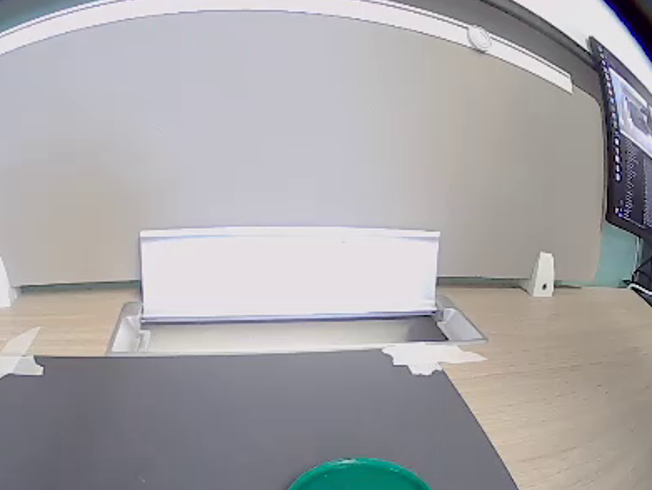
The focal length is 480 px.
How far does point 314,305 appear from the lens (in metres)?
0.486

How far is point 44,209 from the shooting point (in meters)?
0.416

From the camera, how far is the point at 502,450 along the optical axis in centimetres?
27.2

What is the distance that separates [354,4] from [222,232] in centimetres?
29.3

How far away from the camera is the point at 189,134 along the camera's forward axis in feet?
1.411

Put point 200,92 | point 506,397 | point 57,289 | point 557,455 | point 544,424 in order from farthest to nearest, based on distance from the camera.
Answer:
point 57,289, point 200,92, point 506,397, point 544,424, point 557,455

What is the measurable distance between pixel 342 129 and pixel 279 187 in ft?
0.293

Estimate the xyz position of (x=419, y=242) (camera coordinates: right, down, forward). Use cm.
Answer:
(10.0, -0.5, 49.4)

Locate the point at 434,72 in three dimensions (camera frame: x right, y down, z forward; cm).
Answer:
(12.7, -19.8, 45.8)

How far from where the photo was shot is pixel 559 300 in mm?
555

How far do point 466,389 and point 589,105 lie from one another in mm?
495

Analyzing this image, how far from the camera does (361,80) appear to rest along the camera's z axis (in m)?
0.447

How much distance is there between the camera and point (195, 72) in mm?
412

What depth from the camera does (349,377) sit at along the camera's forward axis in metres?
0.352

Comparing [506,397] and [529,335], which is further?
[529,335]

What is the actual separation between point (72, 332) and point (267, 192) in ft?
0.764

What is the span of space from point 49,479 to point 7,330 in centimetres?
22.9

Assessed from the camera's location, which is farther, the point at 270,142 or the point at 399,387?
the point at 270,142

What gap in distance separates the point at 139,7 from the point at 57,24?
9.6 centimetres

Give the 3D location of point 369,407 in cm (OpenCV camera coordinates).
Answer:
(3.2, 11.2, 31.6)

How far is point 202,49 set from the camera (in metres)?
0.405

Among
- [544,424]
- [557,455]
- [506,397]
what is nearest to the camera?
[557,455]
